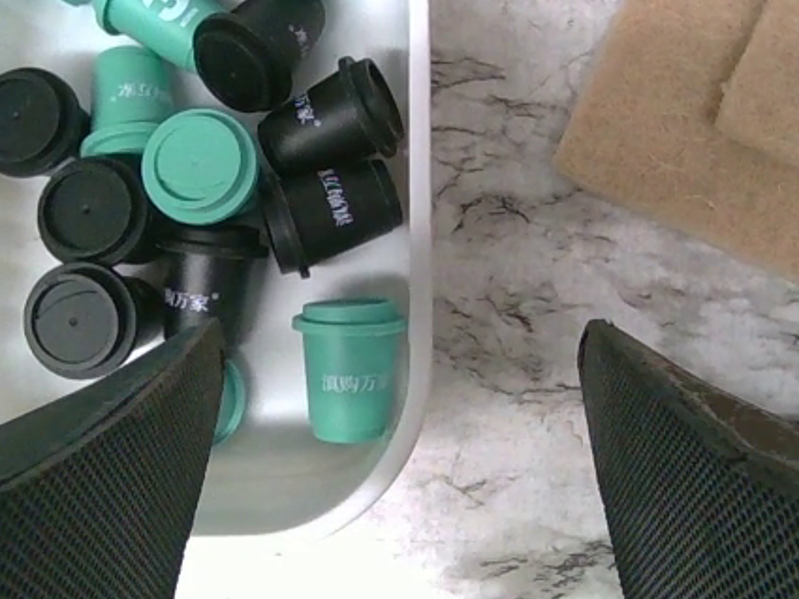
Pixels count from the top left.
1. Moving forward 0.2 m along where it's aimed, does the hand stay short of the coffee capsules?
nope
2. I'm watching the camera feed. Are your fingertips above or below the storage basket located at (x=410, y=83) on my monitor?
below
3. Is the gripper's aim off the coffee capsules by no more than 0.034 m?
nope
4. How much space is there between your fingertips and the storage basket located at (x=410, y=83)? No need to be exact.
0.08 m
